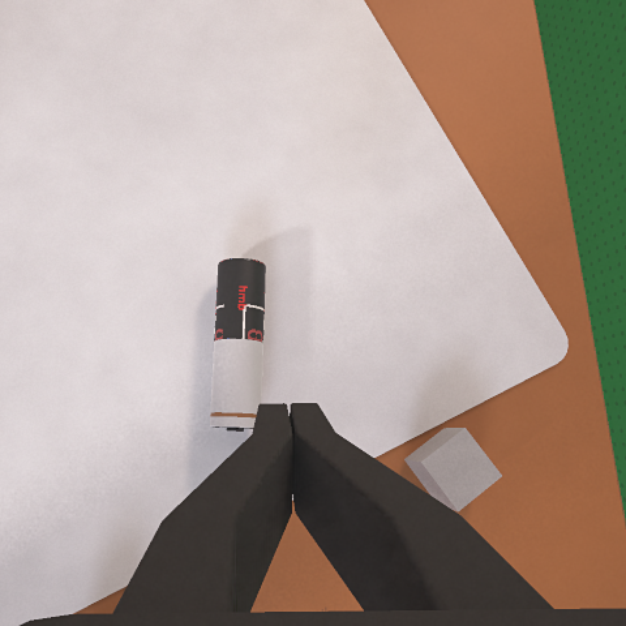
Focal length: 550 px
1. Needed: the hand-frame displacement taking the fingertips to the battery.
left 1.6 centimeters, up 1.2 centimeters and forward 6.7 centimeters
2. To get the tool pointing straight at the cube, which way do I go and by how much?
right 6.8 centimeters and down 3.3 centimeters
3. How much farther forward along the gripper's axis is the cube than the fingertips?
roughly 4.9 centimeters
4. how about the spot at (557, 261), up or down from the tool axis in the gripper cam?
up
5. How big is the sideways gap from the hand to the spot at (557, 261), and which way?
right 13.3 centimeters
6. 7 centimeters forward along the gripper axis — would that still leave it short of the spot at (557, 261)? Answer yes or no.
yes
